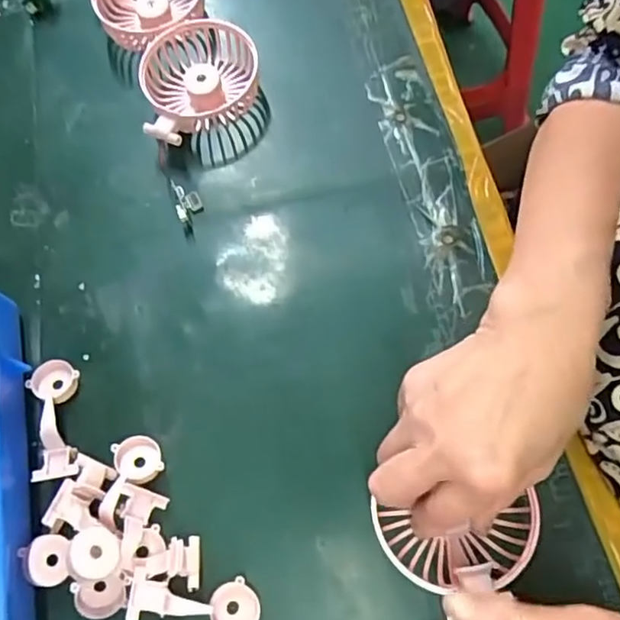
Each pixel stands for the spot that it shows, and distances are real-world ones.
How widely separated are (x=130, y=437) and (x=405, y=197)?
0.829ft

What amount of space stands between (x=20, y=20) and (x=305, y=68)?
0.252 m

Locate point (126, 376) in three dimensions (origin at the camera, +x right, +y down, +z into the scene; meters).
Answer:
(-0.124, 0.044, 0.403)

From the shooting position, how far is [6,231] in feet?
1.462

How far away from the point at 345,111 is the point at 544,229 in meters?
0.194

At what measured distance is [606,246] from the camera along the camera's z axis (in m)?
0.319

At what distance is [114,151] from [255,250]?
0.143 m

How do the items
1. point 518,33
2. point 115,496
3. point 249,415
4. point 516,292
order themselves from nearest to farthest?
point 516,292
point 115,496
point 249,415
point 518,33

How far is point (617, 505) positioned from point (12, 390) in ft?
1.243

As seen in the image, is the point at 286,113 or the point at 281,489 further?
the point at 286,113

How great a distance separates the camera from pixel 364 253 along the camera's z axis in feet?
1.423

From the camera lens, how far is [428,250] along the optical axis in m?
0.429

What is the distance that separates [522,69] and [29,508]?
1.052 m

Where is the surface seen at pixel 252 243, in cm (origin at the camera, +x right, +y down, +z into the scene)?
(-4.2, -4.8, 43.5)

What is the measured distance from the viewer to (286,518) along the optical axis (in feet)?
1.243

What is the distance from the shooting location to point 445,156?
17.63 inches

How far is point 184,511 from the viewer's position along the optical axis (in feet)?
1.222

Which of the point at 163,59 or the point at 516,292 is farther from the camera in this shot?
the point at 163,59

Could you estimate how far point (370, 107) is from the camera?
1.541ft

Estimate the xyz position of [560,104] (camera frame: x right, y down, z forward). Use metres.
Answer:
(0.149, -0.123, 0.371)

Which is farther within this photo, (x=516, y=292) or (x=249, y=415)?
(x=249, y=415)

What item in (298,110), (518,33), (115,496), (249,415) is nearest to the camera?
(115,496)

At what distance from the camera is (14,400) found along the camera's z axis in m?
0.388
